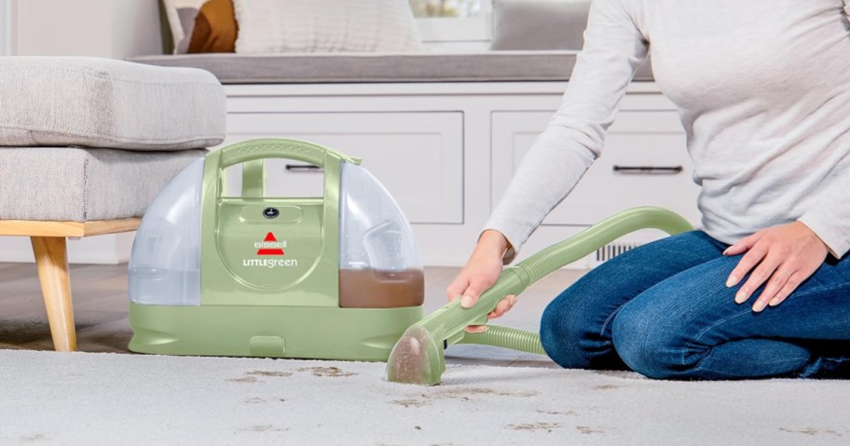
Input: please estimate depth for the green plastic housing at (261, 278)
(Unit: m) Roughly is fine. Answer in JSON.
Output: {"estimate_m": 2.6}
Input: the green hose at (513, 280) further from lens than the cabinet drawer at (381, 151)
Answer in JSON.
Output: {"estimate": false}
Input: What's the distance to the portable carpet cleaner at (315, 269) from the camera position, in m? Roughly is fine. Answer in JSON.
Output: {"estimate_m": 2.6}
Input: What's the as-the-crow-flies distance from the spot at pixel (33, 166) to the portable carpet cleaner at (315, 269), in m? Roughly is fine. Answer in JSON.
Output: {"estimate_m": 0.5}
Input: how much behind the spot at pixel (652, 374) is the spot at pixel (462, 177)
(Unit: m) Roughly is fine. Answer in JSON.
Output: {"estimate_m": 1.9}
